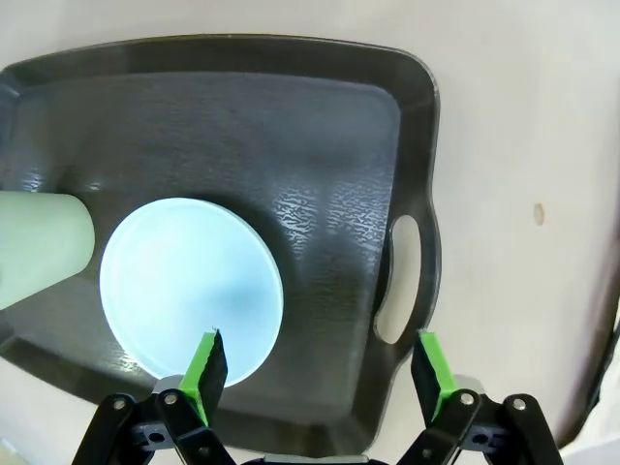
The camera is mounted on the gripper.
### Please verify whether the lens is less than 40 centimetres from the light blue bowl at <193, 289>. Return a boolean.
true

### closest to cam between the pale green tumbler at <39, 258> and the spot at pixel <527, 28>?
the pale green tumbler at <39, 258>

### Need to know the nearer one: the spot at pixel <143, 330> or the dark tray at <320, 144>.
the spot at pixel <143, 330>

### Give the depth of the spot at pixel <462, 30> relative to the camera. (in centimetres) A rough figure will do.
about 21 centimetres

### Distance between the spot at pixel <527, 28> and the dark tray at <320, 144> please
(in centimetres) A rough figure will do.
about 20 centimetres

